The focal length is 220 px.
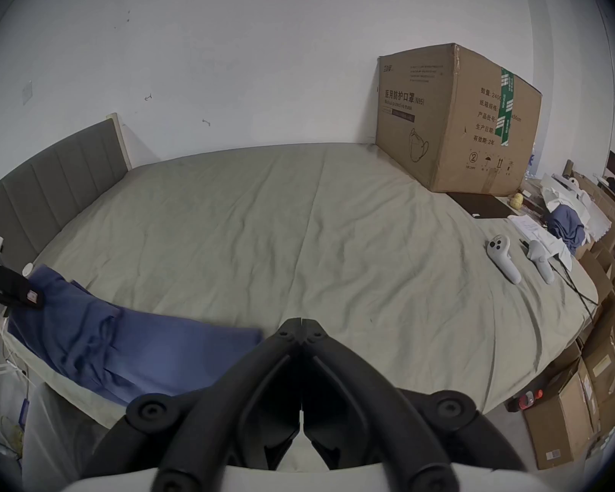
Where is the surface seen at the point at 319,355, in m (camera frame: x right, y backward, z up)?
(0.005, -0.078, -0.043)

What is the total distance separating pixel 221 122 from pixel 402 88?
0.895 m

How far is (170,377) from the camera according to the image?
21.2 centimetres

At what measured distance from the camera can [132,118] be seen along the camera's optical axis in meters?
0.824

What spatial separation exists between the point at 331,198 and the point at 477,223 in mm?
438

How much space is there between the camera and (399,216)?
508mm

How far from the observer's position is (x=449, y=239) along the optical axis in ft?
1.444

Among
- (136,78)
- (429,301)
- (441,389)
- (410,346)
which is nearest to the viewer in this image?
(441,389)

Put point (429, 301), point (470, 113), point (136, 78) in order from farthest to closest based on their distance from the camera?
point (136, 78), point (470, 113), point (429, 301)

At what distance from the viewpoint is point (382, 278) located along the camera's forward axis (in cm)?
36.5

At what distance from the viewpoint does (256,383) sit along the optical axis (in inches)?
2.48

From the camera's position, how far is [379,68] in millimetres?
821

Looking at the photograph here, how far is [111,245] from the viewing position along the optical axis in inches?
16.85

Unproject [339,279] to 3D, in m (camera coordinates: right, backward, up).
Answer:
(0.055, -0.365, -0.057)

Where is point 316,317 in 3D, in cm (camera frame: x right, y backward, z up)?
(1.3, -30.9, -10.6)

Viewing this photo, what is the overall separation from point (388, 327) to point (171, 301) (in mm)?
353

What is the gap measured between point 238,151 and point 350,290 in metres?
0.927

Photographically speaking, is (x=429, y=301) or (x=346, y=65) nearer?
(x=429, y=301)

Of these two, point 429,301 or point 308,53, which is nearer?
point 429,301

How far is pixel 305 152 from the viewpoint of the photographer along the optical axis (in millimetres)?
915

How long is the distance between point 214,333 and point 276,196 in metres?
0.413

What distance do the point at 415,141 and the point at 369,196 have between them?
0.353 m
